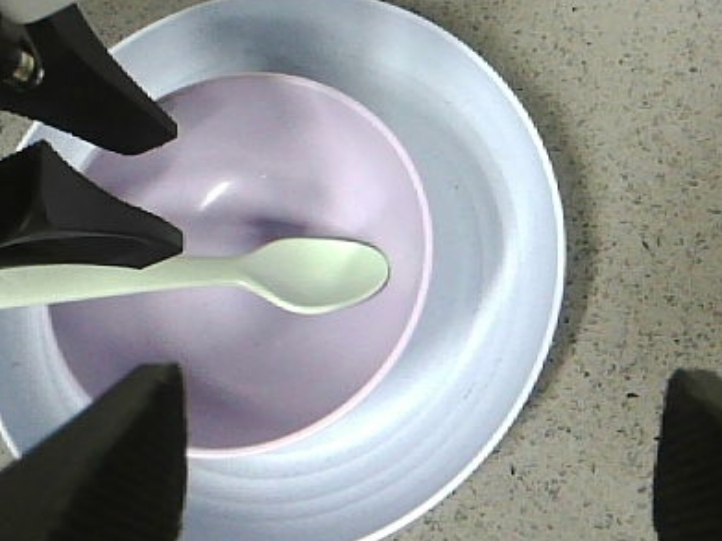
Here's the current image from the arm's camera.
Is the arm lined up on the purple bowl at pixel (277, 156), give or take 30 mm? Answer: nope
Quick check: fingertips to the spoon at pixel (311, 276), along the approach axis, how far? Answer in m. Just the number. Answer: 0.200
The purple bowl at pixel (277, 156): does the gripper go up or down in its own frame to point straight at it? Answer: down
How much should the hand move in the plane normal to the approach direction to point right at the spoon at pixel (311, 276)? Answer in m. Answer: left 0.041 / down 0.073
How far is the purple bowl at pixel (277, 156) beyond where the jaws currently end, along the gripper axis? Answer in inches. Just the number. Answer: 9.2
